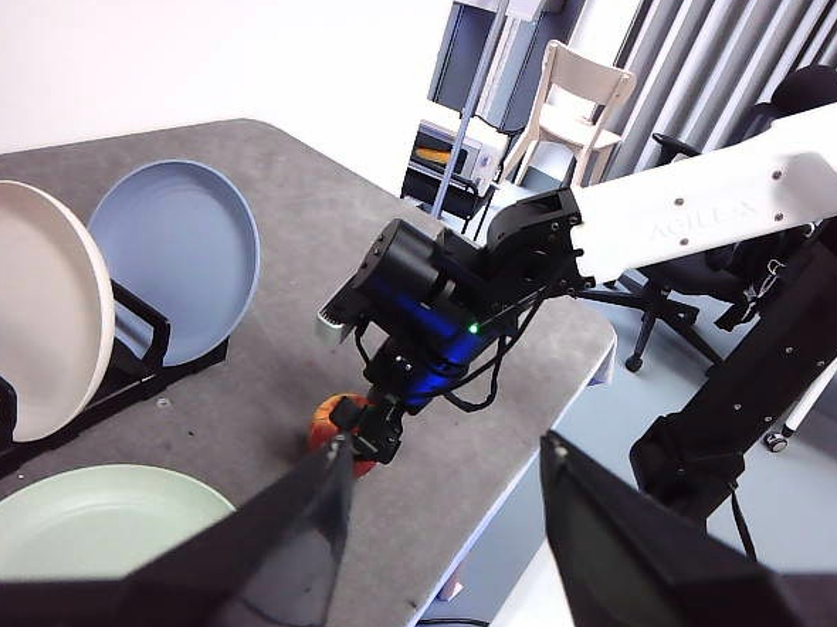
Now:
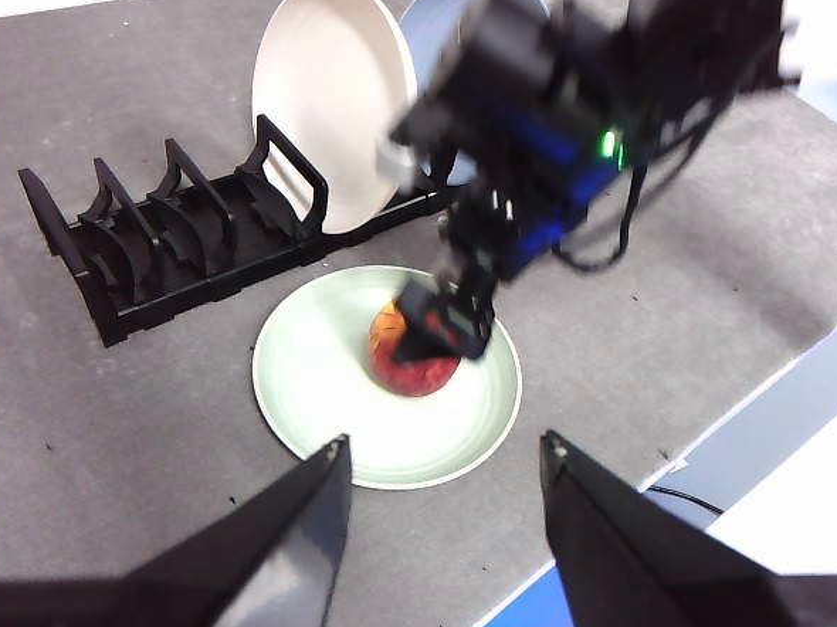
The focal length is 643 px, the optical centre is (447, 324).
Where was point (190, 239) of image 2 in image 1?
out of view
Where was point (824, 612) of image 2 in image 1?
on the gripper
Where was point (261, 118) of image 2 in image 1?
out of view
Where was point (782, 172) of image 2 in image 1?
hidden
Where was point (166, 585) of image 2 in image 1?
on the gripper
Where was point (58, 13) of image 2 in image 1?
out of view
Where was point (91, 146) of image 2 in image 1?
out of view
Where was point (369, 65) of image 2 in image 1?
[58, 263]
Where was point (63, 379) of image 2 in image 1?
out of view
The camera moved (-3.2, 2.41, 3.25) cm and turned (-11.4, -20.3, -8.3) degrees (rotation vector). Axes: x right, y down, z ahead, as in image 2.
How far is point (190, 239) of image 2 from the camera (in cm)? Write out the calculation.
Same point in image 1: out of view, so can't triangulate
Depth by eye ≈ 53.1 cm
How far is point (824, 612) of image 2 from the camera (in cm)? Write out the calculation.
Same point in image 1: it moves with the camera, so can't triangulate
Depth by eye ≈ 5.4 cm
